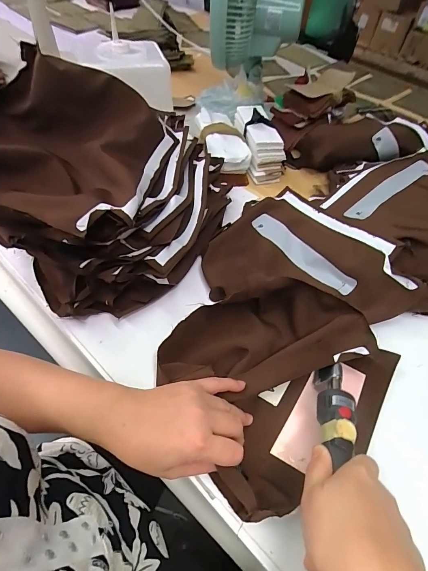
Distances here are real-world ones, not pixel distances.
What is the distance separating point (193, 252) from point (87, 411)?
0.828 feet

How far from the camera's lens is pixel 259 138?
0.609 meters

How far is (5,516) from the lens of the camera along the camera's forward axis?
0.674 ft

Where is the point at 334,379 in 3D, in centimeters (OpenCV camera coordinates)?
(13.7, 10.7, 34.7)

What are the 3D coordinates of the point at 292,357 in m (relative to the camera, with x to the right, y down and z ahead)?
(0.091, 0.085, 0.362)

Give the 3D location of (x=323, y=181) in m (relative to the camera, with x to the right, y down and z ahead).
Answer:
(0.221, -0.206, 0.647)

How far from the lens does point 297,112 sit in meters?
0.651

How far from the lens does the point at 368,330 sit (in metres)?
0.366

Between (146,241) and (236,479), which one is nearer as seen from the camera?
(236,479)

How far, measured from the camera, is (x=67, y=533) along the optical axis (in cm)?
24.9

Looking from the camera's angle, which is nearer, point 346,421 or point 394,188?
point 346,421

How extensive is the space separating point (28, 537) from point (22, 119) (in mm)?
450

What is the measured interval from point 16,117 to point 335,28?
131.3cm

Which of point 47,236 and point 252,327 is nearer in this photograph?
point 47,236

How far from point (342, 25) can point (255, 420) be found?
1.492 m

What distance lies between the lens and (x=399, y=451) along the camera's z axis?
0.348 metres

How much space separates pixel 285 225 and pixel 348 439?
1.091ft

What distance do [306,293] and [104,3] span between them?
1669 mm

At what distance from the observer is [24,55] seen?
0.438 meters

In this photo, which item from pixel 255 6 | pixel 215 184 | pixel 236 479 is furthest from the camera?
pixel 255 6

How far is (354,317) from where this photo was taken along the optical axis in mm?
372

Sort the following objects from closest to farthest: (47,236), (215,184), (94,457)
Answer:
(47,236), (94,457), (215,184)

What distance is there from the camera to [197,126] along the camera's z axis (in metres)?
0.648
